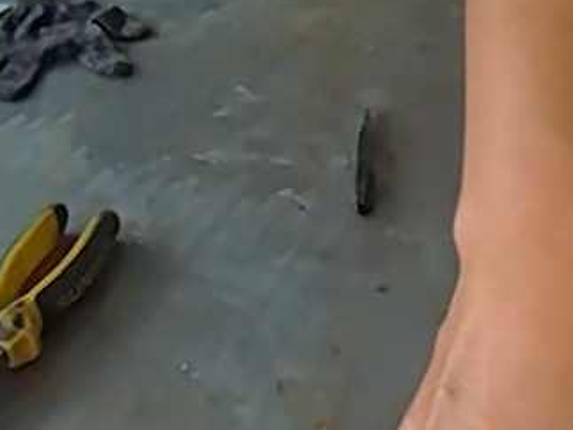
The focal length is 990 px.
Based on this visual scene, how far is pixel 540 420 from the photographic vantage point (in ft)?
1.016

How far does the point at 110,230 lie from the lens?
604 mm

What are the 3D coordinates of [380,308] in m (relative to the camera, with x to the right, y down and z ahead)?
(0.053, 0.052, 0.560)

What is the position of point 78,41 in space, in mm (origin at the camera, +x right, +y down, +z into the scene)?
(-176, -147, 836)

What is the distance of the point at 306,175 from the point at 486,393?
0.368 metres

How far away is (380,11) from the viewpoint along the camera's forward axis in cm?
85.3

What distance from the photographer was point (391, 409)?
1.623 ft

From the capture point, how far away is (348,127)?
2.354 feet

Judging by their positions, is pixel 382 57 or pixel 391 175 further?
pixel 382 57

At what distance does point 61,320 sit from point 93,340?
24mm

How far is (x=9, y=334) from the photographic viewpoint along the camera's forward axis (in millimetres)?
520

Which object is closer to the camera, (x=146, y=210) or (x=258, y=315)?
(x=258, y=315)

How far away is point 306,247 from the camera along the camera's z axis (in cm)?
60.3

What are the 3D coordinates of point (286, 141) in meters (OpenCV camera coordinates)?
(0.000, -0.052, 0.708)

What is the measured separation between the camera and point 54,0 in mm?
895

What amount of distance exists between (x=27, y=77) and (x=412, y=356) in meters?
0.429

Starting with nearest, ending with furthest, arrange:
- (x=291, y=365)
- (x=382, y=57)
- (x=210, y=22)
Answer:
(x=291, y=365)
(x=382, y=57)
(x=210, y=22)

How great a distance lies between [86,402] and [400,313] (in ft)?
0.583

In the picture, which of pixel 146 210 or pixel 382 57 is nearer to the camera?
pixel 146 210

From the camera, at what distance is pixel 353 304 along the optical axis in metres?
0.563

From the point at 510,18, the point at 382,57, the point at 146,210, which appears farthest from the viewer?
the point at 382,57

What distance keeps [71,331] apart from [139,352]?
0.045m

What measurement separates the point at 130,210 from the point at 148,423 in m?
0.183
